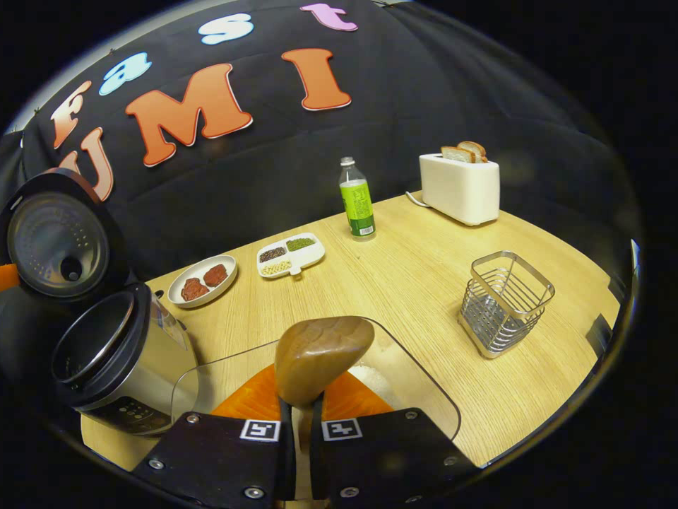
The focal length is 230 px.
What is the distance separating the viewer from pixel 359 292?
14.72 inches

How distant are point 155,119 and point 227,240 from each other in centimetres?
51.7

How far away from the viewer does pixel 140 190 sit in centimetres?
46.4

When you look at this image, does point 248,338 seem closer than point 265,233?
Yes

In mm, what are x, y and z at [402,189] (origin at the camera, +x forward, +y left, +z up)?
(758, -235, 258)

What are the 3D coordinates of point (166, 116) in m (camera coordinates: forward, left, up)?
(0.378, 0.455, 0.456)

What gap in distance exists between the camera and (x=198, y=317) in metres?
0.39

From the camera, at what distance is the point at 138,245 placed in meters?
0.55

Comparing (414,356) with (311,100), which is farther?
(311,100)

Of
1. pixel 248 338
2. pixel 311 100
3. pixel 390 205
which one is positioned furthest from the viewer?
pixel 390 205

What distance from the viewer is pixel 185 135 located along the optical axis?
43.8 centimetres

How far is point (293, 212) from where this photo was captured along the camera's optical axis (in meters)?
0.69

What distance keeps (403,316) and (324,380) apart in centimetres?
25.0

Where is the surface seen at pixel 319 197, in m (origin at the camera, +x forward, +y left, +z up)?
(0.686, 0.056, 0.202)

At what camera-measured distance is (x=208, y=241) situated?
0.64m

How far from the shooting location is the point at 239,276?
50.3cm

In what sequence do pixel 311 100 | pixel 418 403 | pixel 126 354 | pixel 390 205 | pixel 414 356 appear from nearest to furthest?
pixel 126 354 < pixel 418 403 < pixel 414 356 < pixel 311 100 < pixel 390 205

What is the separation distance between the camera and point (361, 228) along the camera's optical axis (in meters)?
0.50

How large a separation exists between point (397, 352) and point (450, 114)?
0.92 meters

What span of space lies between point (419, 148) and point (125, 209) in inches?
40.52

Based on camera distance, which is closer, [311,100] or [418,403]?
[418,403]

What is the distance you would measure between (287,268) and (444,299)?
0.31 meters

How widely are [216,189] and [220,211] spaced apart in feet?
0.25
